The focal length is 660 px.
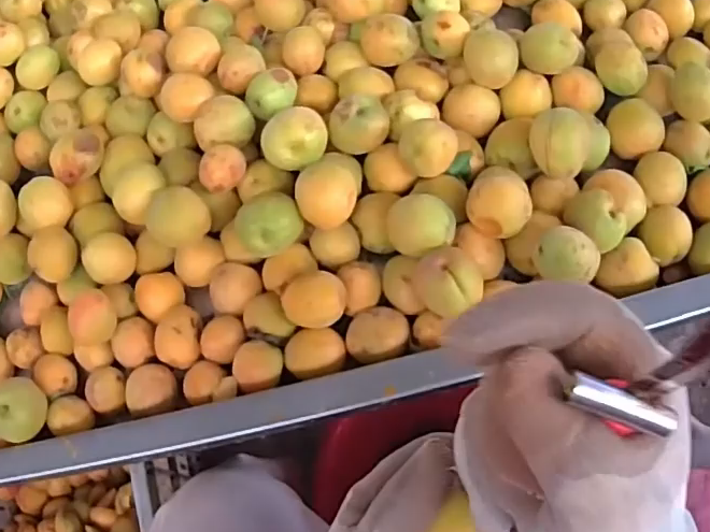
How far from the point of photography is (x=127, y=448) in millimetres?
431

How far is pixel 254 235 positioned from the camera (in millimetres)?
464

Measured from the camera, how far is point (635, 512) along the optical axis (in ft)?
0.56

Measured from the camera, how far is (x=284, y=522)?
407mm

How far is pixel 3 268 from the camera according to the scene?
1.744ft

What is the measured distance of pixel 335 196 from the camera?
1.528 ft
